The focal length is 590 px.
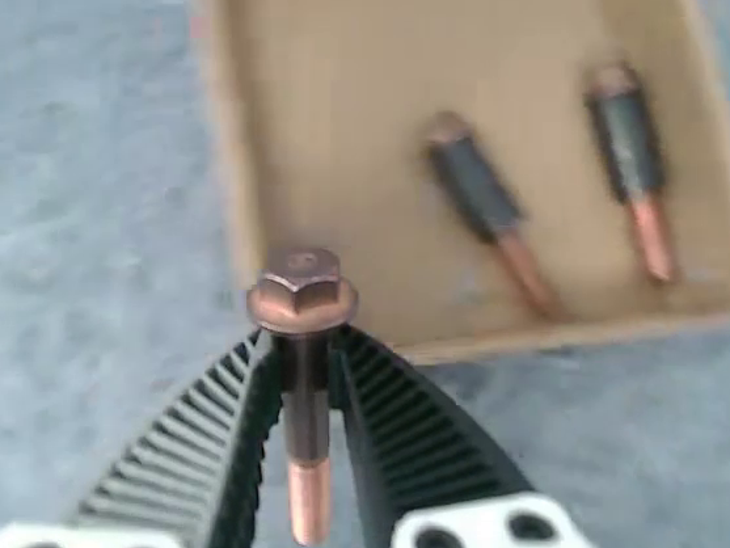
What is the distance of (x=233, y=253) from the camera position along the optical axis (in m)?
0.21

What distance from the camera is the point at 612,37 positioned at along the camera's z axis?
0.24 metres

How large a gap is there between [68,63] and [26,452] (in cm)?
14.3

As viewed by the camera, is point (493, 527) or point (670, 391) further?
point (670, 391)

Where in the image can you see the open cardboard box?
(227, 151)

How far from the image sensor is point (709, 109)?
20.6cm

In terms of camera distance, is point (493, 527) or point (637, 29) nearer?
point (493, 527)

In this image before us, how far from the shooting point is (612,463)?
0.648ft

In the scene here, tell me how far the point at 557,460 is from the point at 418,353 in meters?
0.06

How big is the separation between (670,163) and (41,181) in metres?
0.23

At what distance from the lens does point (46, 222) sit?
209 millimetres

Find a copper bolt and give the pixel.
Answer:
[302,302]

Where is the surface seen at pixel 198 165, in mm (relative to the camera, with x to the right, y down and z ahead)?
(-62, -41, 220)

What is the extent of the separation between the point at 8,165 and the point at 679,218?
0.807 ft

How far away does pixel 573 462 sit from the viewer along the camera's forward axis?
0.20 m

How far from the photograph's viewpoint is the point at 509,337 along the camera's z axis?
0.20 m

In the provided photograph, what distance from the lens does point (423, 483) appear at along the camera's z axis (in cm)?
8.7

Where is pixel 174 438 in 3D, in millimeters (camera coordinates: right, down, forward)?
(-30, 26, 93)
